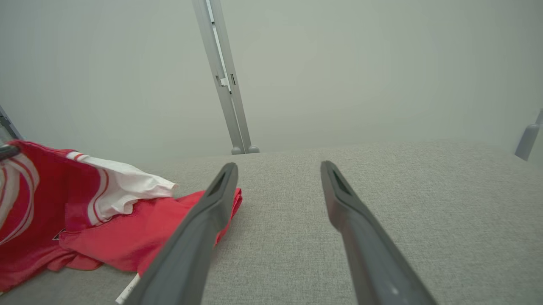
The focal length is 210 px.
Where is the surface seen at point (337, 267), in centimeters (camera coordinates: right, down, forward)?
(6.4, 11.4, 20.3)

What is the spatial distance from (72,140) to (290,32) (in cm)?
100.6

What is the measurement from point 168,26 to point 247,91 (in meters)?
0.307

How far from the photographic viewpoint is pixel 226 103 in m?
0.727

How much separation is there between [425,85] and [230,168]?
0.732 m

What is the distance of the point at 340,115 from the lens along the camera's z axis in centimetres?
69.5

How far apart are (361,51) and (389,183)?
0.456 metres

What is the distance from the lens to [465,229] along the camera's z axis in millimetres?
216

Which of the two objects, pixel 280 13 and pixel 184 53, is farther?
pixel 184 53

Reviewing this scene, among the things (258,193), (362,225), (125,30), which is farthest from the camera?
(125,30)

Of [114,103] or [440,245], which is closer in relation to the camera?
[440,245]

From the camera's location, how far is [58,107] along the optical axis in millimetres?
811

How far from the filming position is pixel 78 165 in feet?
0.861

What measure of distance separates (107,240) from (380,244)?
300 millimetres

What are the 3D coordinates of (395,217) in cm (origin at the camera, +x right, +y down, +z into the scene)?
(14.5, 7.8, 24.4)

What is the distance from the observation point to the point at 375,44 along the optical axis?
23.00 inches

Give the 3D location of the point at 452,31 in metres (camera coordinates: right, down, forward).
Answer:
(0.487, -0.324, 0.544)

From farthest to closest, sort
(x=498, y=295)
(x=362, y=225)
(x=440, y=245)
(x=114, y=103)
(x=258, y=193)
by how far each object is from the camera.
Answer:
(x=114, y=103)
(x=258, y=193)
(x=440, y=245)
(x=498, y=295)
(x=362, y=225)

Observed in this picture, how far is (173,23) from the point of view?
2.053 ft

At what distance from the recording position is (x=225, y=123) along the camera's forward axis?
764 mm

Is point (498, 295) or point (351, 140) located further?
point (351, 140)

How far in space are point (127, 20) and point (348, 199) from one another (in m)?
0.847

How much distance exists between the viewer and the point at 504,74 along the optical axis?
0.572 meters
